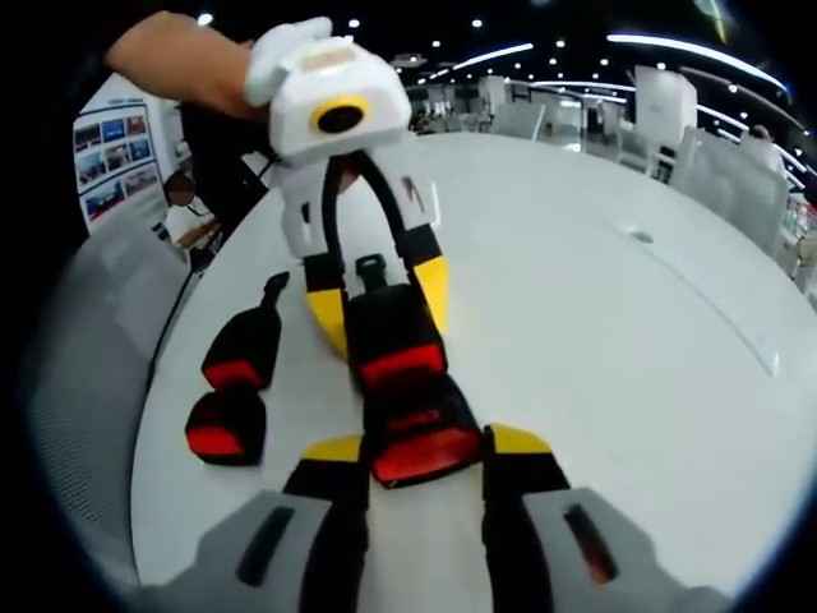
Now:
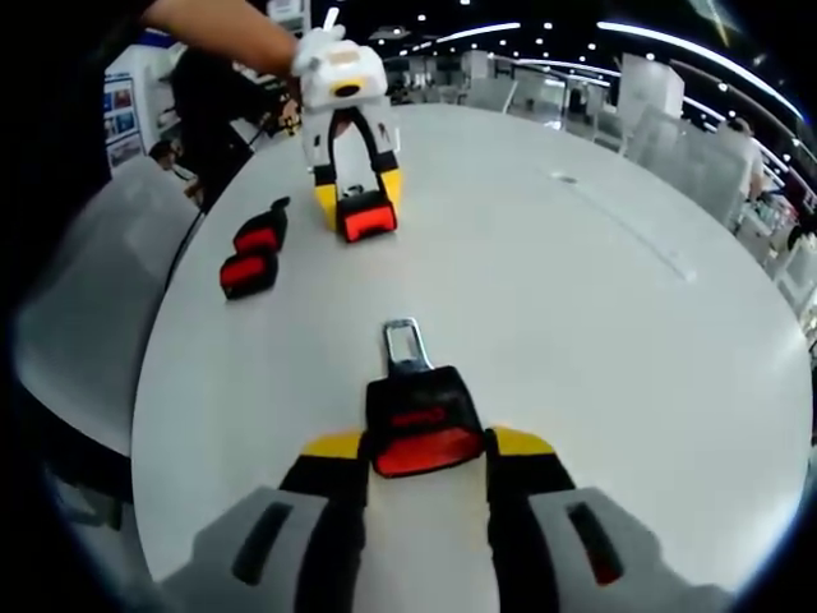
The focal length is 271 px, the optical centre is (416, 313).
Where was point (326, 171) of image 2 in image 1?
[323, 263]
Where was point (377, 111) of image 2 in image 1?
[398, 155]
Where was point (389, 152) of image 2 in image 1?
[425, 228]
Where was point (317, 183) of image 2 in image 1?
[309, 285]
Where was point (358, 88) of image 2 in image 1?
[360, 114]
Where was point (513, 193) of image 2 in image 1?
[590, 272]
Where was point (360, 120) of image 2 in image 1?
[373, 172]
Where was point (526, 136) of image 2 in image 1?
[568, 169]
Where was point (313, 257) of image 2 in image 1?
[314, 410]
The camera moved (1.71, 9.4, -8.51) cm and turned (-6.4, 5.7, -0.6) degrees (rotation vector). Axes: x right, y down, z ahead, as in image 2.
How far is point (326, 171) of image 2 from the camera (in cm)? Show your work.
Same point in image 1: (323, 263)
Lens distortion: too large to triangulate
Depth by eye ≈ 22.5 cm
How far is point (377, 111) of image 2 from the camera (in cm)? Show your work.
Same point in image 1: (398, 155)
Lens distortion: too large to triangulate
Depth by eye ≈ 21.1 cm
